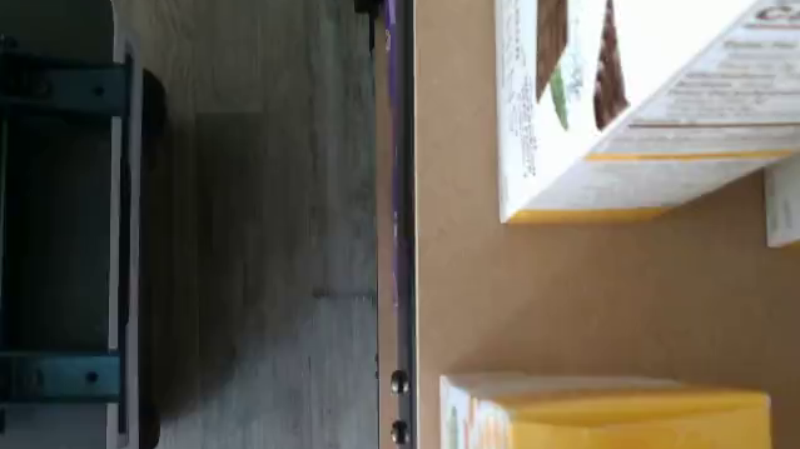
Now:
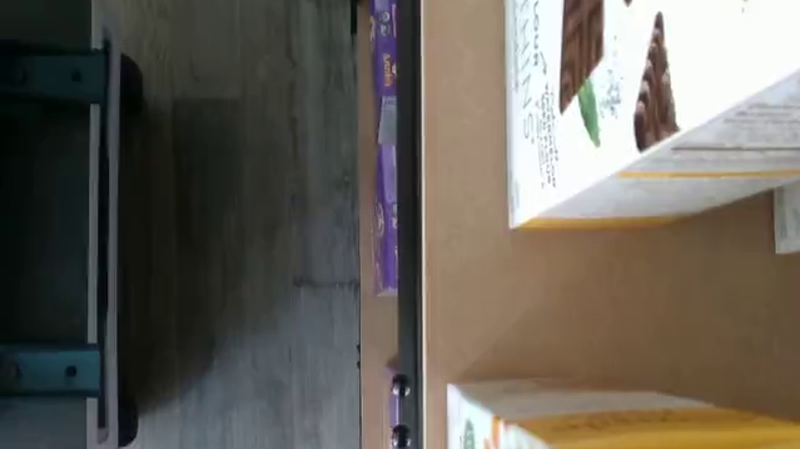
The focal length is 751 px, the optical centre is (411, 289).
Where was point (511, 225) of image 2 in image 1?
[502, 220]
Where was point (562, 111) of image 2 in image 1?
[538, 100]
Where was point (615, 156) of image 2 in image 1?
[581, 139]
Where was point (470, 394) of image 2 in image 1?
[457, 382]
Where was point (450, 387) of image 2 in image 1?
[441, 378]
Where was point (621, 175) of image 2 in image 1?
[589, 158]
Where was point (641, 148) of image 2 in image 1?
[600, 127]
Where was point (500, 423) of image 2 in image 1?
[474, 401]
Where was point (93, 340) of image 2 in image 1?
[113, 346]
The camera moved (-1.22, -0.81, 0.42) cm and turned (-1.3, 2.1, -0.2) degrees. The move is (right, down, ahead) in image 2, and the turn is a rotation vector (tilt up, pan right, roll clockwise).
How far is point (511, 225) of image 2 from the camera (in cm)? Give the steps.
In image 1: (502, 220)
Lens distortion: small
Corrected for the turn = (502, 220) rotated by (1.3, -2.1, 0.2) degrees = (475, 203)
Parallax in x = 475 - 511 = -36 px
Pixels from centre = 475 - 411 = 64 px
Depth = (focal length × move right - pixels from centre × move ahead) / parallax = (751 × (-1.22) - 64 × 0.42) / (-36) = (-916.22 - 26.88) / (-36) = -943.1 / (-36) = 26.2 cm
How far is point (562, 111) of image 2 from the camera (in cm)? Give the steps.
In image 1: (538, 100)
Lens distortion: small
Corrected for the turn = (538, 100) rotated by (1.3, -2.1, 0.2) degrees = (511, 83)
Parallax in x = 511 - 562 = -51 px
Pixels from centre = 511 - 411 = 100 px
Depth = (focal length × move right - pixels from centre × move ahead) / parallax = (751 × (-1.22) - 100 × 0.42) / (-51) = (-916.22 - 42) / (-51) = -958.22 / (-51) = 18.8 cm
